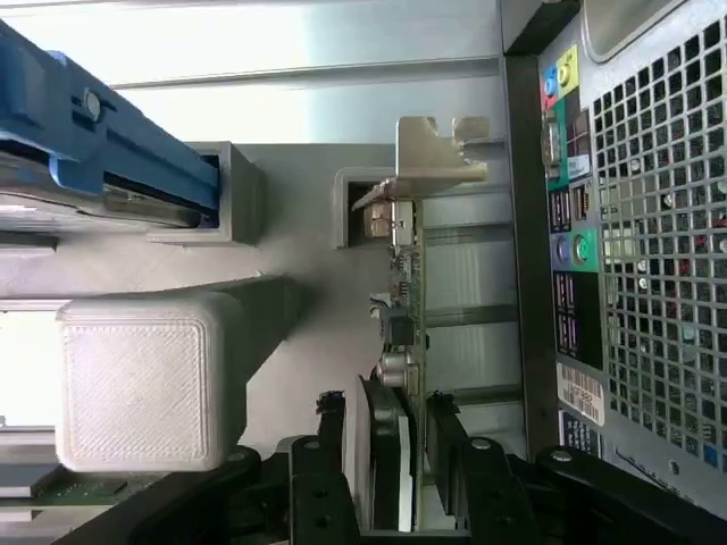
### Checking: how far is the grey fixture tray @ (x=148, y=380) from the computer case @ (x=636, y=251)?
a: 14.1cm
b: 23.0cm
a: 14.1cm

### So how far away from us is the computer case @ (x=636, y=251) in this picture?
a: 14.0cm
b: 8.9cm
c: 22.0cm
a: 14.0cm

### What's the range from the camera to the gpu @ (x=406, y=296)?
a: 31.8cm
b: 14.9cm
b: 14.9cm

